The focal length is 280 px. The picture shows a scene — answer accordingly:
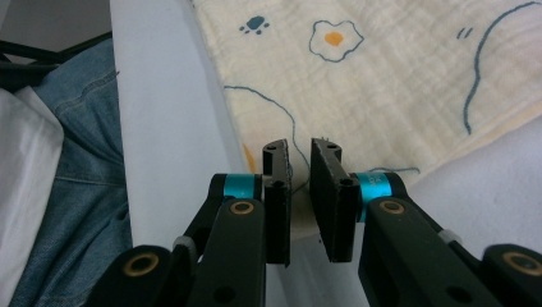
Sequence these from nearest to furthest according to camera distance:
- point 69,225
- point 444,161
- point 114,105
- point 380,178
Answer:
point 380,178 → point 444,161 → point 69,225 → point 114,105

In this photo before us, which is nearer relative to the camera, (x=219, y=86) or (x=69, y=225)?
(x=219, y=86)

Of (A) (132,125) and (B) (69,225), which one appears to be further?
(B) (69,225)

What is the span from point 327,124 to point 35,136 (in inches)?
10.99

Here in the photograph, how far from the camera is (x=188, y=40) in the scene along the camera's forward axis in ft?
0.592

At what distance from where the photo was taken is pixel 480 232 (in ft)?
0.307

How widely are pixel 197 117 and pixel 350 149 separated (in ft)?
0.265

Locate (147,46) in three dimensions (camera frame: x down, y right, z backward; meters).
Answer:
(-0.072, -0.084, -0.188)

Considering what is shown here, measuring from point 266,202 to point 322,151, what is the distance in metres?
0.027

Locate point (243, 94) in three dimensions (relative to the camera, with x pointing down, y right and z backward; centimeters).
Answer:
(-3.1, -1.4, -14.7)

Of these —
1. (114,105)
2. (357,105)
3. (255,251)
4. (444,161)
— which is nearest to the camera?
(255,251)

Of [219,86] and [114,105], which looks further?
[114,105]

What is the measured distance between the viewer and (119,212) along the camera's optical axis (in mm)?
257

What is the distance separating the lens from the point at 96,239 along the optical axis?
235 millimetres

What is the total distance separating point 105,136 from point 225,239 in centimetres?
29.6

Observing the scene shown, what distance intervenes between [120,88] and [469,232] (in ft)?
0.634

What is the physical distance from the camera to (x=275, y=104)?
13.9cm

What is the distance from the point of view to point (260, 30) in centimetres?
16.7

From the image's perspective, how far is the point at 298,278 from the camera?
0.328 feet

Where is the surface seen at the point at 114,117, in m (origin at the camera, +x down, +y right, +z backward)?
(-0.040, -0.172, -0.304)

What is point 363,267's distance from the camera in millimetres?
72

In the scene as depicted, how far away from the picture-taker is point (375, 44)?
138mm

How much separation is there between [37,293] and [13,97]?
7.73 inches
